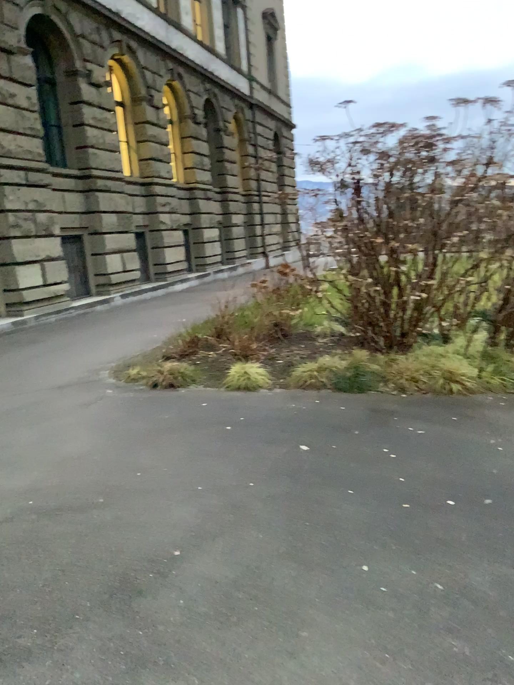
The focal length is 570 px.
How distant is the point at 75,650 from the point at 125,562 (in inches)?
22.7

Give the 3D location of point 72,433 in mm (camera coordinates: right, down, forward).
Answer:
(-1488, 799, 4621)

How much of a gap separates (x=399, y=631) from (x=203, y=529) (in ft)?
3.82

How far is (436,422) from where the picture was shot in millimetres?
4348

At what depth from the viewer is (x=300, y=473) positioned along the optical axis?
362cm

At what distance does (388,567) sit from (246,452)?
158 cm

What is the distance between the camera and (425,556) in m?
2.68

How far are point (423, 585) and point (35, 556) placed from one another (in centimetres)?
187

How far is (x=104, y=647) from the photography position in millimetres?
2201

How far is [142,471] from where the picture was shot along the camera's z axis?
3.81m

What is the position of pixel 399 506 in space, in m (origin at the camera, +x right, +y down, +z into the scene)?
(0.79, 0.95, 3.16)

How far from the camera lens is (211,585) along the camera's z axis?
253 cm

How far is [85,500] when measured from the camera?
3.43 metres

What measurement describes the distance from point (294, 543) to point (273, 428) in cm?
163

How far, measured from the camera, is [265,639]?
2184mm

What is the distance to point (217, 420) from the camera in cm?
470

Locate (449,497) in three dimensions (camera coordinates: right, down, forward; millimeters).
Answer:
(1095, 919, 3217)
